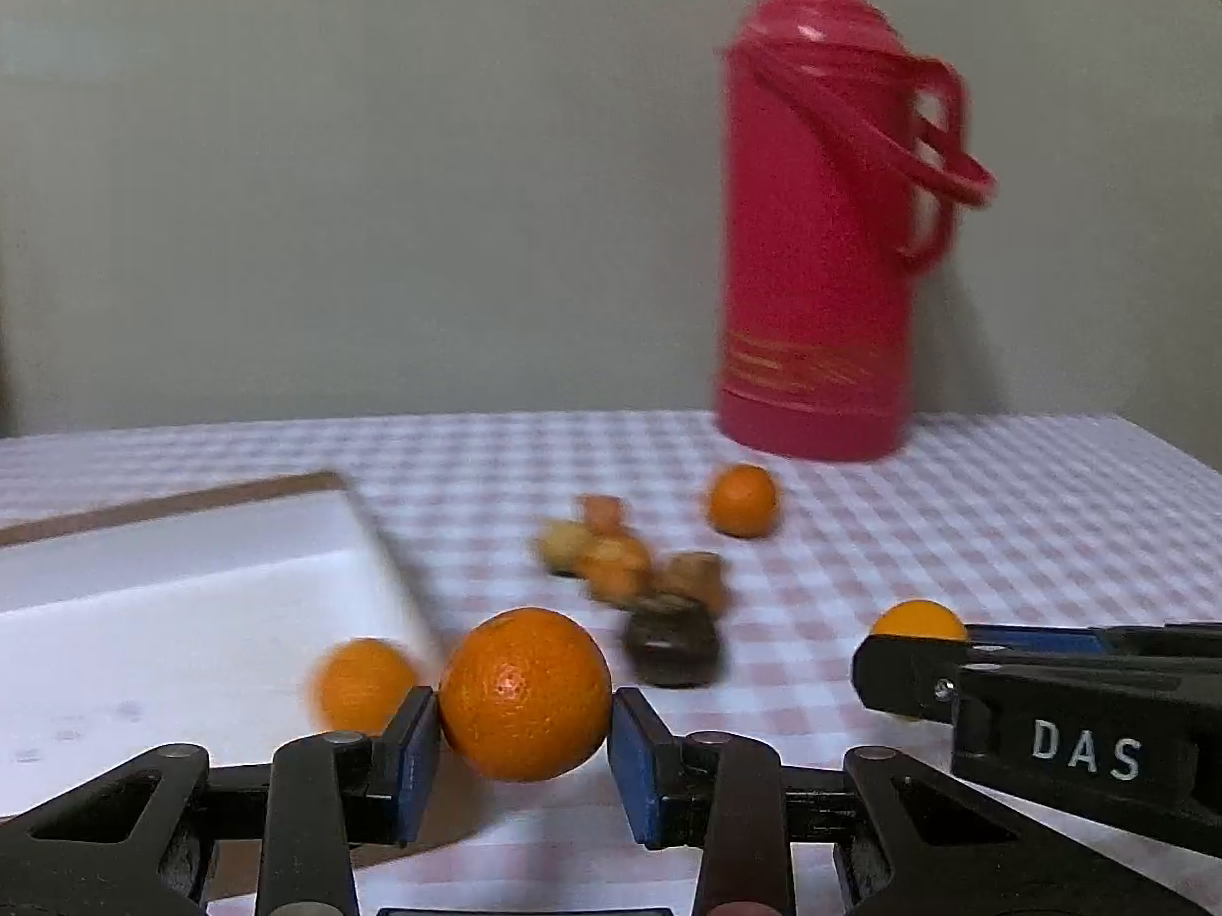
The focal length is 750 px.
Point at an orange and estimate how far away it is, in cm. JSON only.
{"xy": [527, 695], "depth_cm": 13.9}
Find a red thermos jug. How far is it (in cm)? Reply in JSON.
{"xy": [822, 215], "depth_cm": 42.7}
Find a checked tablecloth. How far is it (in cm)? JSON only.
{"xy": [1027, 515], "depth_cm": 40.0}
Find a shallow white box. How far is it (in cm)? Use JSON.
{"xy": [57, 625], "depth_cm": 30.9}
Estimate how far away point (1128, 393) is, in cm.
59.3
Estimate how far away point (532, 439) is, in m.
0.541
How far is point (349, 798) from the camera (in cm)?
10.0
